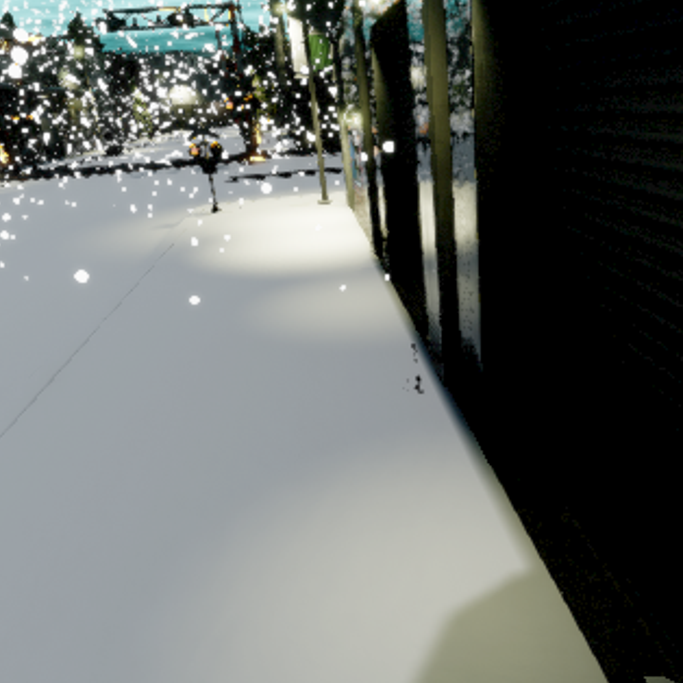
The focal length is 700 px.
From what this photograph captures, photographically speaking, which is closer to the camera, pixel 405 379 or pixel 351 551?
pixel 351 551

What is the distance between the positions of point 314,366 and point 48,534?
158 inches

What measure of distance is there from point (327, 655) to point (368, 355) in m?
5.46

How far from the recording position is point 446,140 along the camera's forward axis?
715cm

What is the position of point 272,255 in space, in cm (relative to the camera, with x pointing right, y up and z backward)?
(-149, 193, -1659)

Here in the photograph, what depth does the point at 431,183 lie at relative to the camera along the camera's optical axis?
24.1ft

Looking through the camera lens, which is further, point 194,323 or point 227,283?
point 227,283

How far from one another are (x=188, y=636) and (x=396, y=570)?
1465 mm

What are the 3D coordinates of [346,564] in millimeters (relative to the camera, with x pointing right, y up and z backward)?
(59, -1659, -5061)

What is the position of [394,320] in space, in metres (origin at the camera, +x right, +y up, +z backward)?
(0.87, 0.29, -10.76)

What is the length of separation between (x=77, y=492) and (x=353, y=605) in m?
3.26

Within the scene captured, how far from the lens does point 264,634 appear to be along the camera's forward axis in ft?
14.7

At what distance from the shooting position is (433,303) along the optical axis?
8083mm

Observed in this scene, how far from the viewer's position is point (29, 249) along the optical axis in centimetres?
2241

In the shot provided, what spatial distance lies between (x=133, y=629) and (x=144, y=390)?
4634 mm

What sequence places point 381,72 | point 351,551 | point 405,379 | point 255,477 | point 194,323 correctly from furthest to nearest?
point 381,72
point 194,323
point 405,379
point 255,477
point 351,551

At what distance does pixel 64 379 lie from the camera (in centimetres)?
977

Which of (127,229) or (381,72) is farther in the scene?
(127,229)

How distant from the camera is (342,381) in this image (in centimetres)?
857

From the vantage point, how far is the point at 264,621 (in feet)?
15.1

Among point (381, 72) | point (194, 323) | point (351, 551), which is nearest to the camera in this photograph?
point (351, 551)

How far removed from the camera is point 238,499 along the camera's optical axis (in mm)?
6159

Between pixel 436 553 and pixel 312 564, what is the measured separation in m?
0.92
